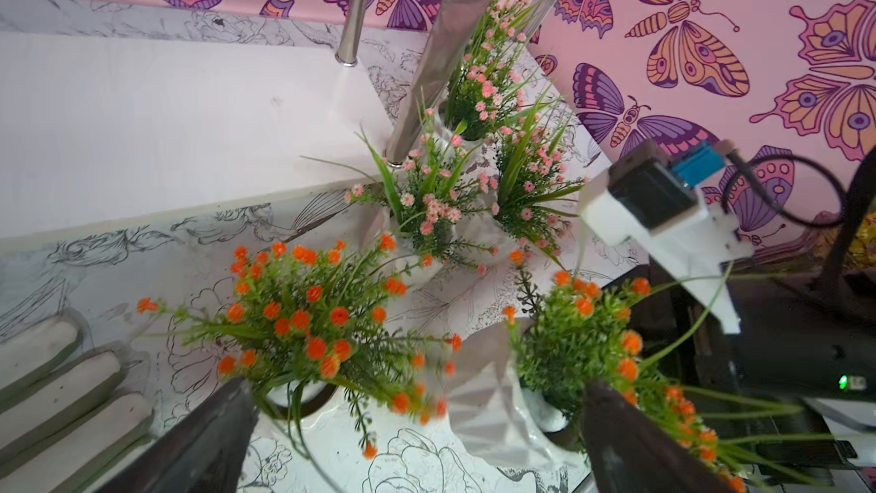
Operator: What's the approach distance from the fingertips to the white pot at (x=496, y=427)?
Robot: 6.8 cm
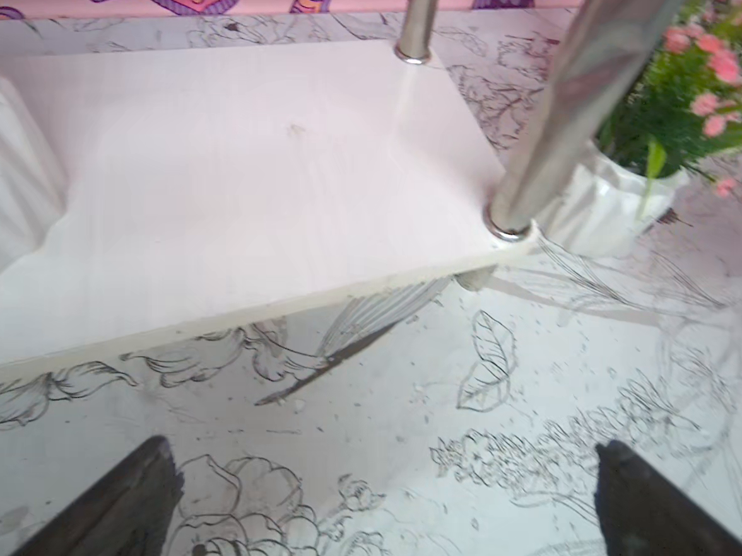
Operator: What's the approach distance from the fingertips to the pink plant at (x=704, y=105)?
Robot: 15.1 cm
